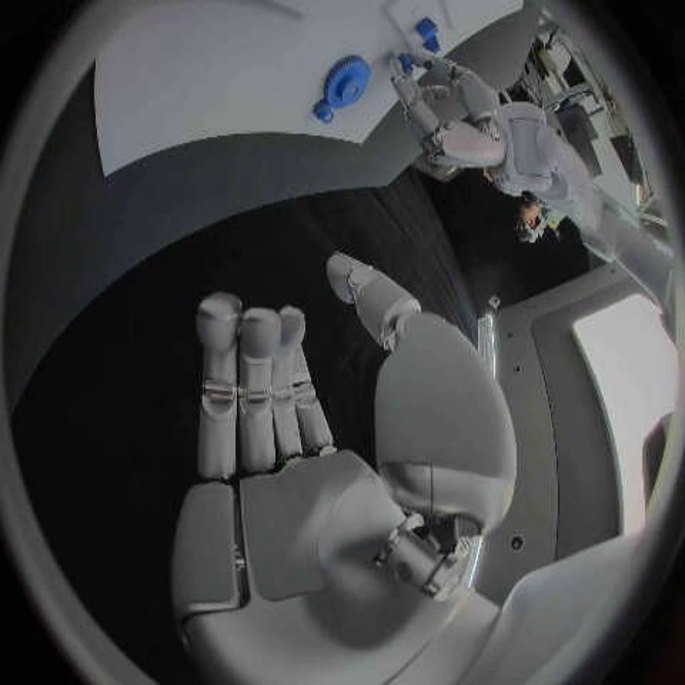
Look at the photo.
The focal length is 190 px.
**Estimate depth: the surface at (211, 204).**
Depth: 19.8 centimetres.

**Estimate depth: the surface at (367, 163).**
Depth: 40.2 centimetres.

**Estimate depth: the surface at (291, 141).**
Depth: 20.2 centimetres.

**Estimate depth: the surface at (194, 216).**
Depth: 18.8 centimetres.

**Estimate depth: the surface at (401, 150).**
Depth: 43.3 centimetres.

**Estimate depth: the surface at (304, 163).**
Depth: 26.5 centimetres.

